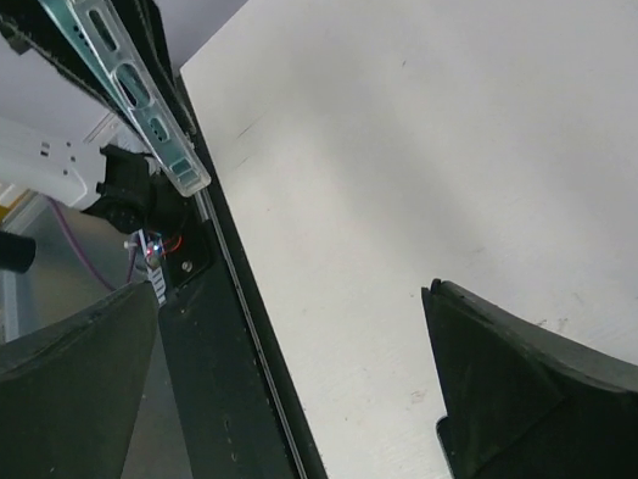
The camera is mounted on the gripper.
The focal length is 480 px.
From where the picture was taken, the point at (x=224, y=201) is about 0.61 m away.
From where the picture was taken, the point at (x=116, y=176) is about 0.54 m away.
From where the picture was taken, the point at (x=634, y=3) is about 0.41 m away.
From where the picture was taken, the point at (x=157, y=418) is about 0.57 m away.
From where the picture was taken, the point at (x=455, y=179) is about 0.45 m away.
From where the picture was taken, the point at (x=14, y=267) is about 0.82 m away.
